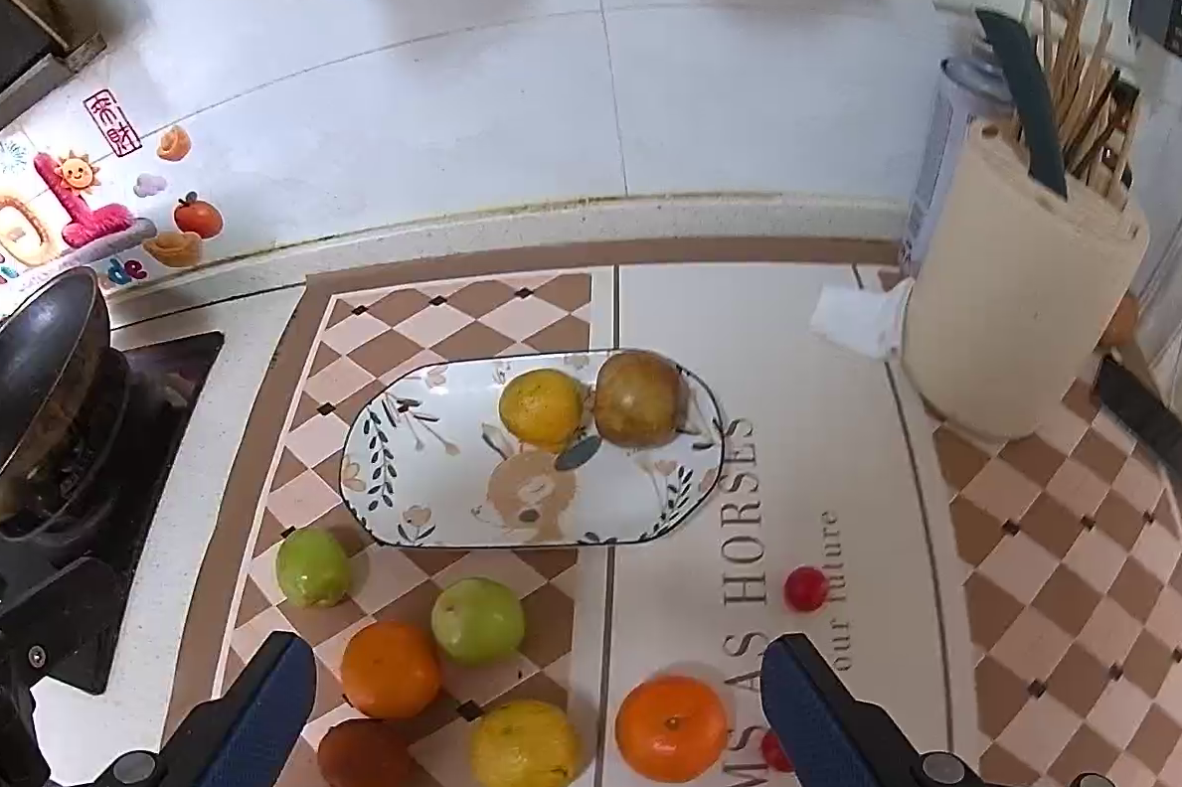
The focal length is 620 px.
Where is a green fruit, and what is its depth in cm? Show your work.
Pixel: (476, 619)
Edges: (431, 621), (524, 621)
Span in pixels = 524 − 431 = 93 px
Physical span ≈ 5.4 cm
Depth = focal length × physical span / span in pixels = 620 × 5.4 / 93 = 36.0 cm
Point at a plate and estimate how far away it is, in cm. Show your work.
Pixel: (431, 471)
Edges: (342, 459), (720, 442)
Span in pixels = √((720 − 342)² + (459 − 442)²) = 378 px
Physical span ≈ 27.9 cm
Depth = focal length × physical span / span in pixels = 620 × 27.9 / 378 = 45.8 cm
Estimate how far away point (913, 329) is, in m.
0.403
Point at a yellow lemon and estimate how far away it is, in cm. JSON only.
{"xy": [526, 753], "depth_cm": 29.8}
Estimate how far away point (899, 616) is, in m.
0.344
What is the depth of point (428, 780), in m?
0.352
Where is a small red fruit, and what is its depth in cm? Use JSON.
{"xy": [807, 587], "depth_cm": 34.6}
